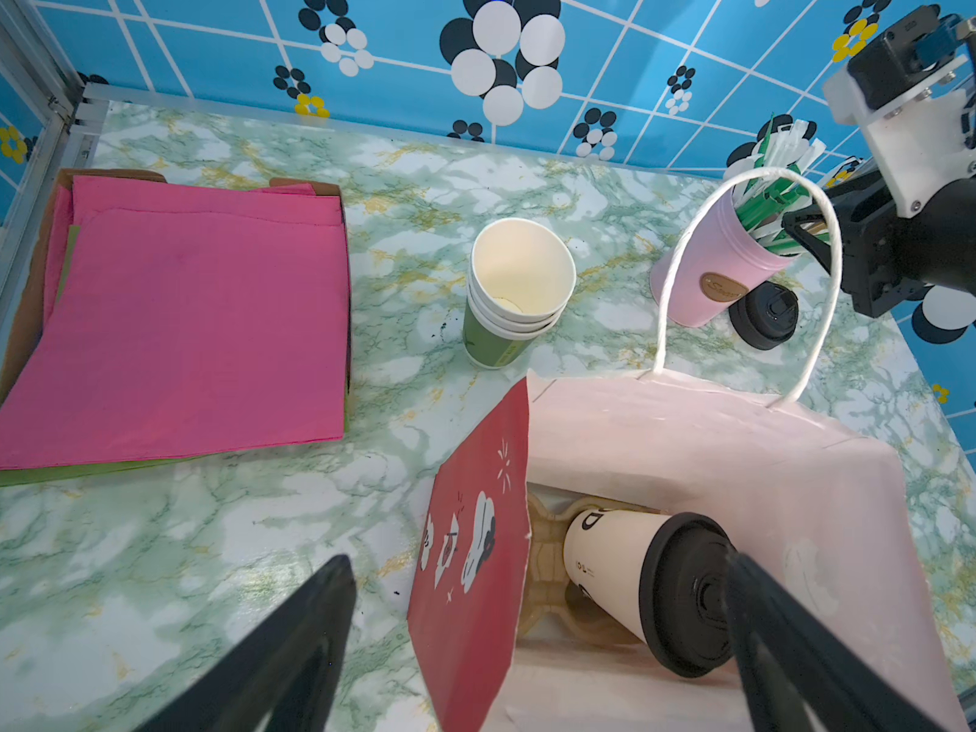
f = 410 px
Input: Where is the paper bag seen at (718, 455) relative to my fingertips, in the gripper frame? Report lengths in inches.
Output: It's 4.9 inches right, 3.8 inches down and 5.9 inches forward in the gripper's frame.
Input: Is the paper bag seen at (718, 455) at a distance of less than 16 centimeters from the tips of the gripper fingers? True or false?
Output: false
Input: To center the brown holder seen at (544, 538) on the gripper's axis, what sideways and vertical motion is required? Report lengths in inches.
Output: Shift 0.5 inches right and 8.6 inches down.
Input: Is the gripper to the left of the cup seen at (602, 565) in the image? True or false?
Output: true
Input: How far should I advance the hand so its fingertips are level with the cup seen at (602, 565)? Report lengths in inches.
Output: About 5.3 inches.
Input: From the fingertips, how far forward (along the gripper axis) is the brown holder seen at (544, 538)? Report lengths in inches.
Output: 7.4 inches ahead.
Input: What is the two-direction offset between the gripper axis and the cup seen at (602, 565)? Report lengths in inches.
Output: To center the cup seen at (602, 565) on the tool axis, the gripper moves 2.1 inches right and 7.1 inches down.
